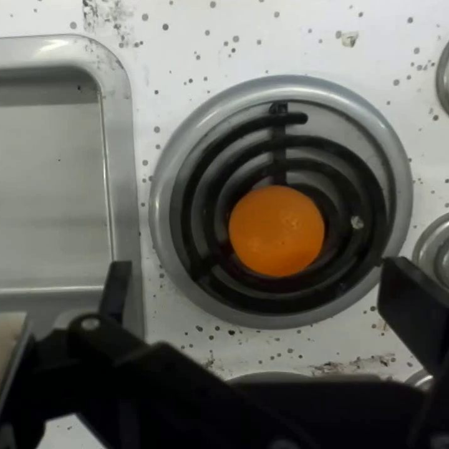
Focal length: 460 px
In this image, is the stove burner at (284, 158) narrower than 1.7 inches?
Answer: Nope.
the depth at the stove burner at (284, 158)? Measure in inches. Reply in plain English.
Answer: The camera sees the stove burner at (284, 158) at a depth of 8.5 inches.
